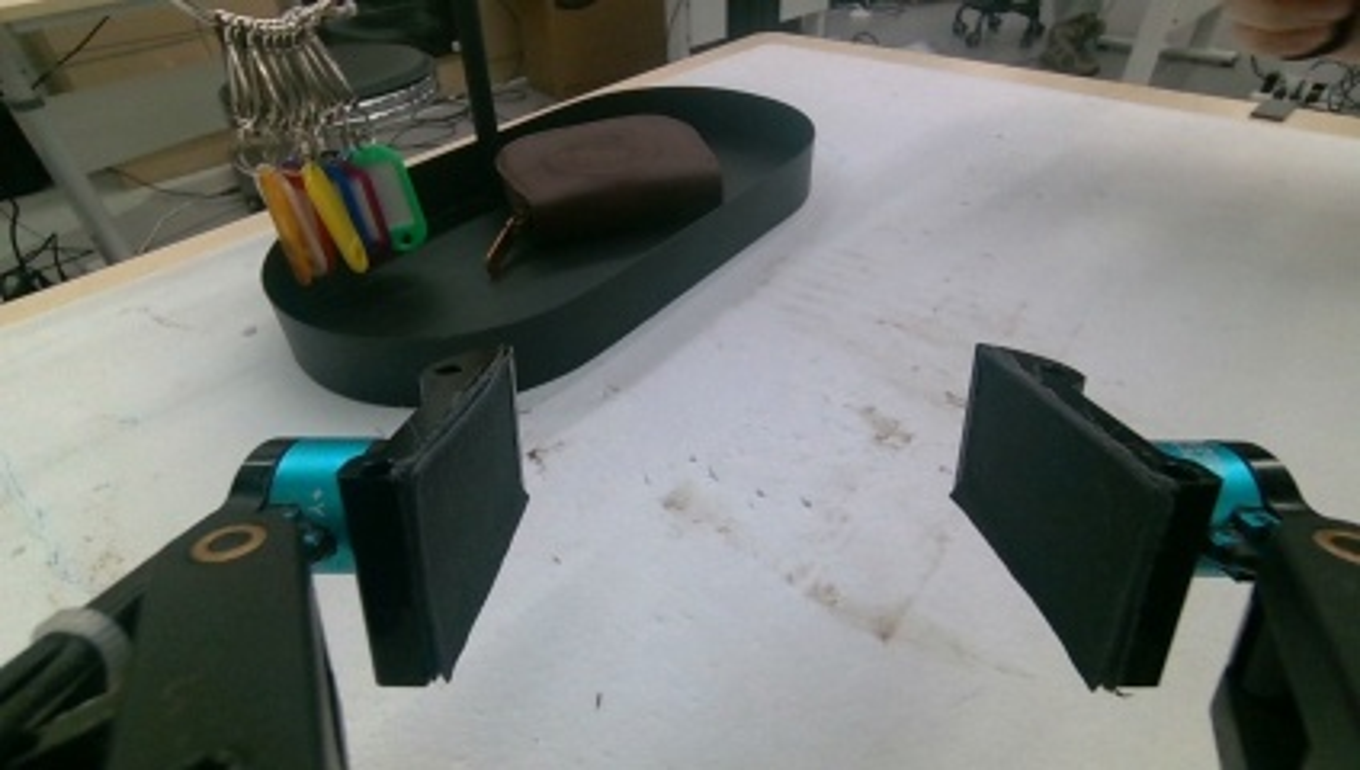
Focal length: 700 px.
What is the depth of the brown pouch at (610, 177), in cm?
35.5
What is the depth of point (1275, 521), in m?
0.074
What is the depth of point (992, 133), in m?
0.441
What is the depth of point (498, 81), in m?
2.676
